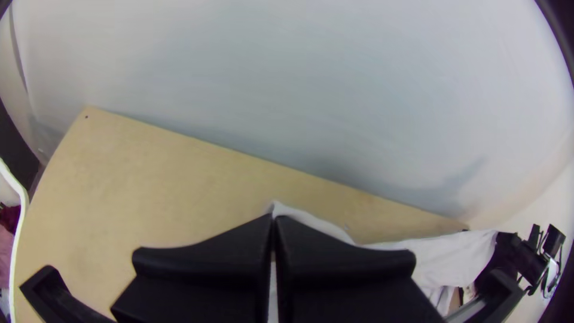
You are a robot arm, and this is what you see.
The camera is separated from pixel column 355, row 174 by 40.0 cm.
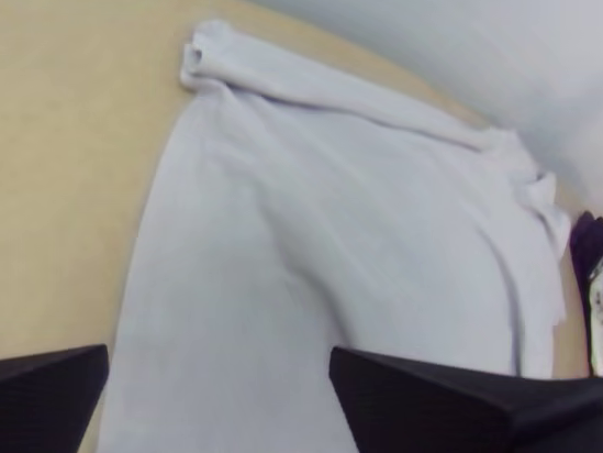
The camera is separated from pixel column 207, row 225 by 26.2 cm.
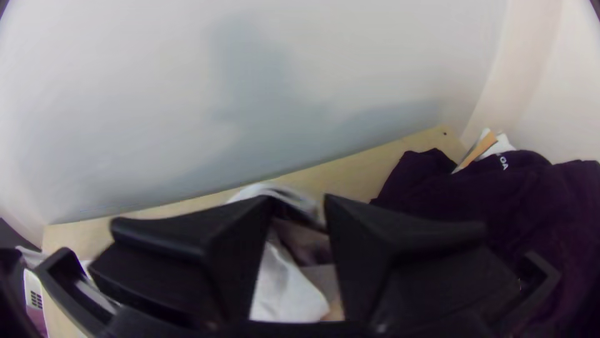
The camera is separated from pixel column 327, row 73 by 28.0 cm.
